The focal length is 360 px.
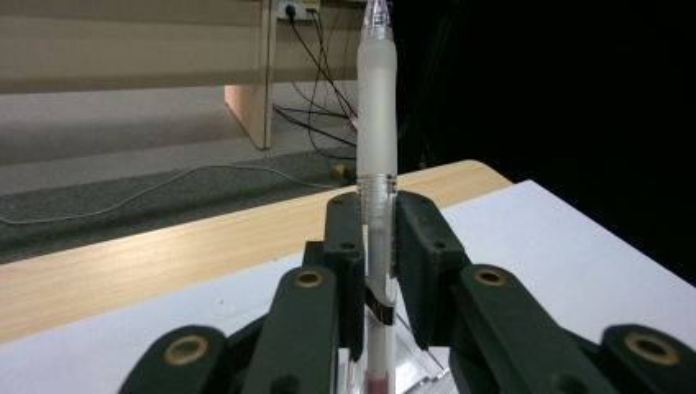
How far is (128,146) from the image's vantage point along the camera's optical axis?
5.197 ft

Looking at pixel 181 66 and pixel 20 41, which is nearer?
pixel 20 41

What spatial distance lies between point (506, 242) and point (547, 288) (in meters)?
0.065

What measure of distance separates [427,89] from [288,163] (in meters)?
0.741

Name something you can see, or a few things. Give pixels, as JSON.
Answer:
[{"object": "frosted clear pen", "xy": [376, 123]}]

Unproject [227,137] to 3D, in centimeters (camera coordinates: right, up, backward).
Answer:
(-60.0, 30.1, -179.4)

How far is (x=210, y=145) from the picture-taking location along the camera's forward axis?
1703mm

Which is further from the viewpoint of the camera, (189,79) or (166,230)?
(189,79)

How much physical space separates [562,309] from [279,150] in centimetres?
157.2

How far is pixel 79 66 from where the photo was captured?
1.185m

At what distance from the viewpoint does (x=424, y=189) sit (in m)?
0.492

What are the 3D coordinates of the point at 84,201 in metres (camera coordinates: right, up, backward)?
(-0.949, -0.017, -1.278)

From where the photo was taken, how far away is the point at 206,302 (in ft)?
0.909

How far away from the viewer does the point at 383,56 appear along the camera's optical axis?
0.100 metres

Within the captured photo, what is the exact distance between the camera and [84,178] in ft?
4.503

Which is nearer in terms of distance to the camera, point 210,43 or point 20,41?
point 20,41

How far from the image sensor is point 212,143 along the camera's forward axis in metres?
1.724

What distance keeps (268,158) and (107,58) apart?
2.384ft
